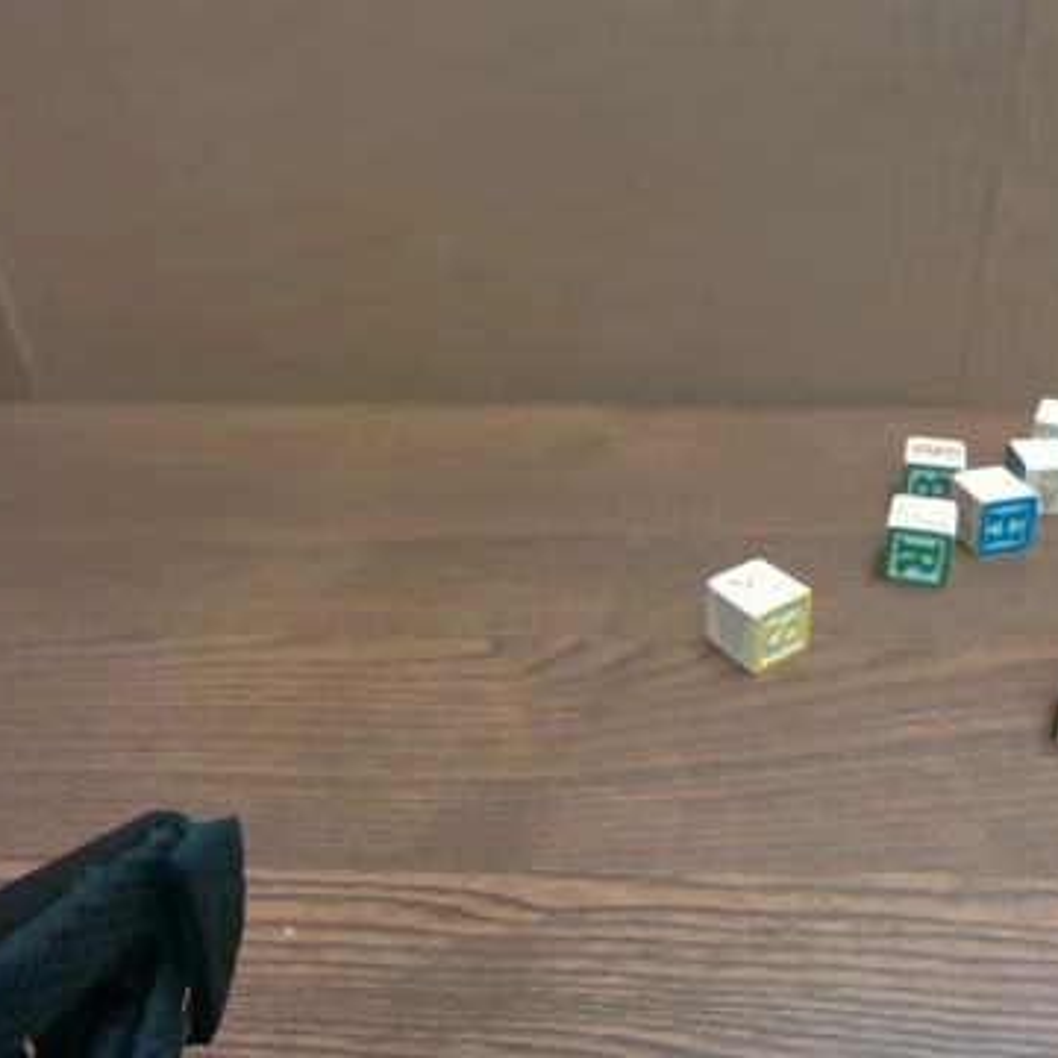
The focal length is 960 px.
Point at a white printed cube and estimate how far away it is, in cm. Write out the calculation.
Position in the image: (753, 598)
Opposite edges: (708, 639), (805, 591)
Apparent span = √((805 - 708)² + (639 - 591)²) = 108 px
Physical span ≈ 4.6 cm
Depth = focal length · physical span / apparent span = 960 · 4.6 / 108 = 40.9 cm
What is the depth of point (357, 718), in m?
0.36
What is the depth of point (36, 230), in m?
0.64
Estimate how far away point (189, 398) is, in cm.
68.9
